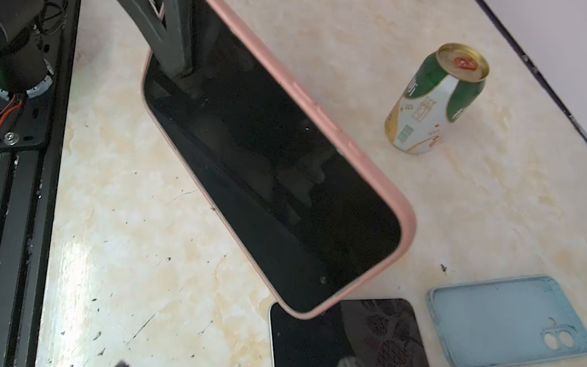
Q1. How far is point x=201, y=285 from me, looking through this camera, in centimeters?
A1. 31.7 centimeters

Q2. Work out how far the bare phone located at x=307, y=349 is from the camera's viewpoint. I need it in centimeters.
A2. 30.6 centimeters

Q3. what is distance of point x=553, y=280 to the camera
I need it in centimeters.
A3. 41.3 centimeters

Q4. Which of point x=157, y=358 and point x=301, y=138 is at the greater distance from the camera?
A4. Point x=157, y=358

Q5. How far back from the lens is point x=206, y=228, in centimeters?
A5. 34.7 centimeters

Q6. Work out how far point x=277, y=361 is from the camera's viewpoint. I need it in centimeters.
A6. 29.3 centimeters

Q7. How far is point x=528, y=177 from me, looking through this camera, in centimeters?
A7. 49.0 centimeters

